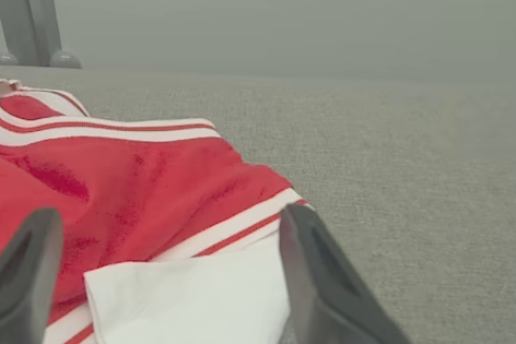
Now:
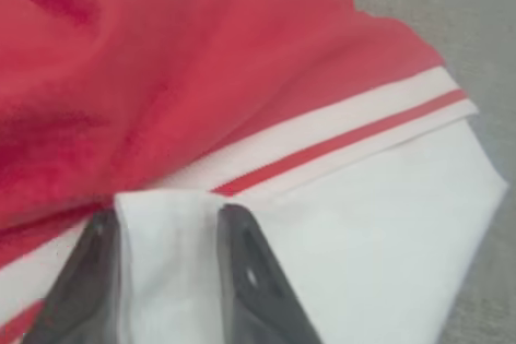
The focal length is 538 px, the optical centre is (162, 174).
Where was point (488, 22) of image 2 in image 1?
[332, 155]
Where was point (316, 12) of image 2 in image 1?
[211, 166]
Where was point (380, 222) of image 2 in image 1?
[257, 276]
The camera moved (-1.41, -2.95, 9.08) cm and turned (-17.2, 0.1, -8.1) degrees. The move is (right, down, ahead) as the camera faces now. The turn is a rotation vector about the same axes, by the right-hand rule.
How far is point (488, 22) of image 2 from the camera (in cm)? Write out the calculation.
Match in image 1: (332, 155)
Lens distortion: small
Corrected for the turn = (332, 155) rotated by (17.2, -0.1, 8.1) degrees = (352, 13)
Disparity in x = 352 − 488 = -136 px
Pixels from centre = 352 − 162 = 190 px
Depth = (focal length × move right − pixels from centre × move ahead) / disparity = (538 × (-1.41) − 190 × 9.08) / (-136) = (-758.58 − 1725.2) / (-136) = -2483.78 / (-136) = 18.3 cm
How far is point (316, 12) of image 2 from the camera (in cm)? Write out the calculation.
Match in image 1: (211, 166)
Lens distortion: small
Corrected for the turn = (211, 166) rotated by (17.2, -0.1, 8.1) degrees = (225, 7)
Disparity in x = 225 − 316 = -91 px
Pixels from centre = 225 − 162 = 63 px
Depth = (focal length × move right − pixels from centre × move ahead) / disparity = (538 × (-1.41) − 63 × 9.08) / (-91) = (-758.58 − 572.04) / (-91) = -1330.62 / (-91) = 14.6 cm
